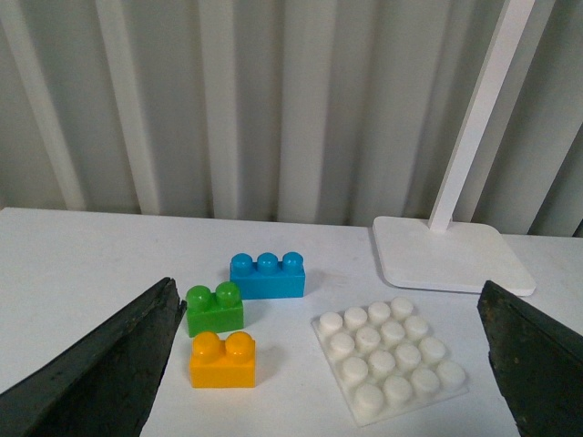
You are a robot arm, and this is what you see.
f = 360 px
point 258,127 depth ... 63.1 centimeters
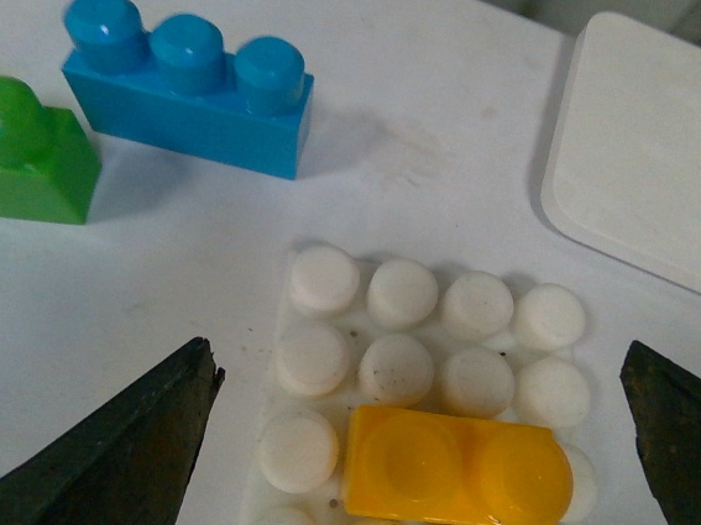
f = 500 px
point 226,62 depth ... 19.8 centimeters
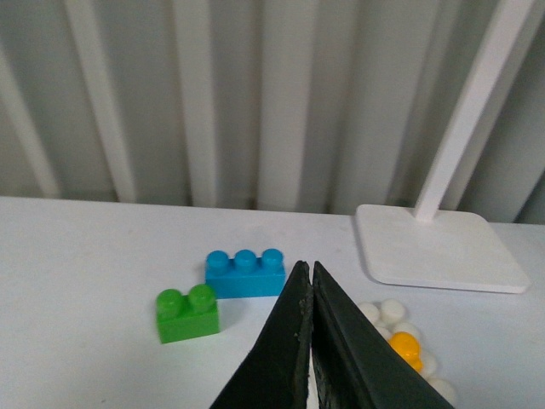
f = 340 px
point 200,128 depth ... 55.3 centimeters
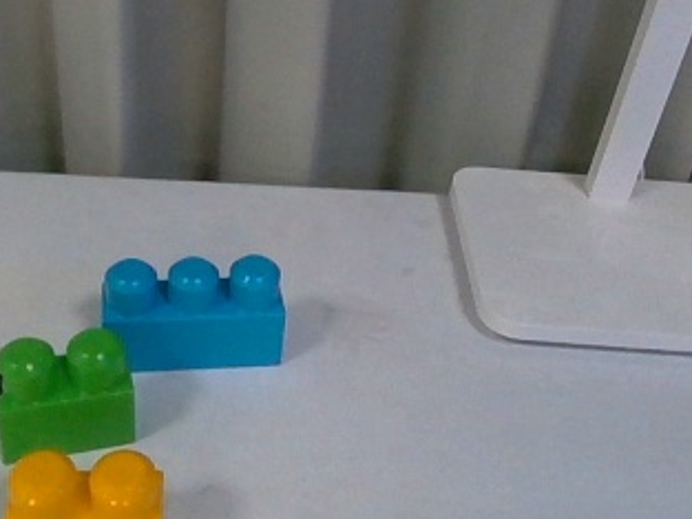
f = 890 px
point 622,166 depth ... 61.6 centimeters
